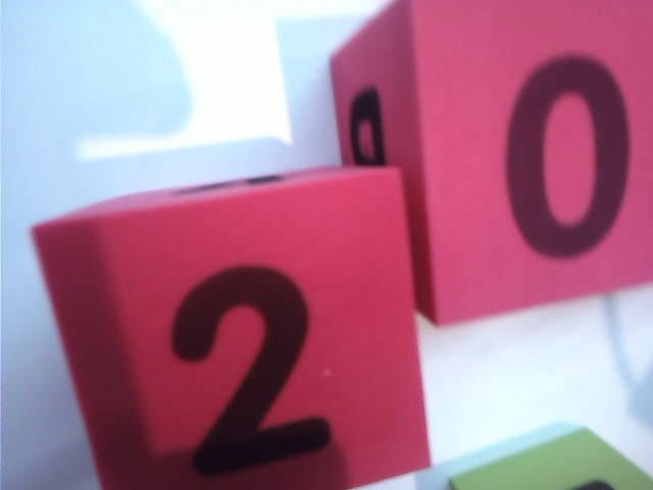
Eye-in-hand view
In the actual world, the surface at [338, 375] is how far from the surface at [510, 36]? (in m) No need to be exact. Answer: Roughly 0.06 m.
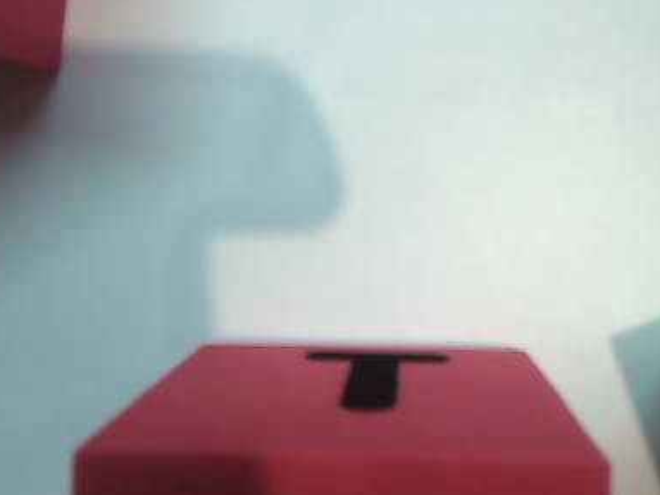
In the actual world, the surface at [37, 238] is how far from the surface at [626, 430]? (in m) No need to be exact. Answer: Roughly 0.10 m.
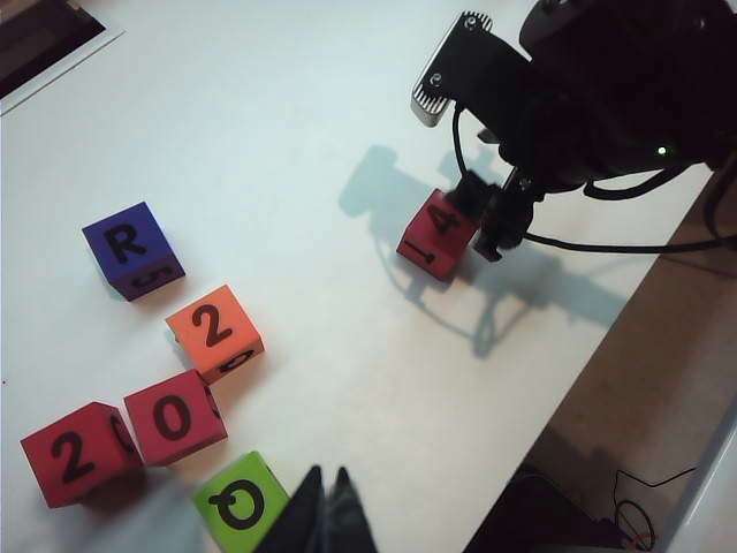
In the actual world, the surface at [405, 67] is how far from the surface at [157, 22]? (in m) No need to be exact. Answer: Roughly 0.26 m.
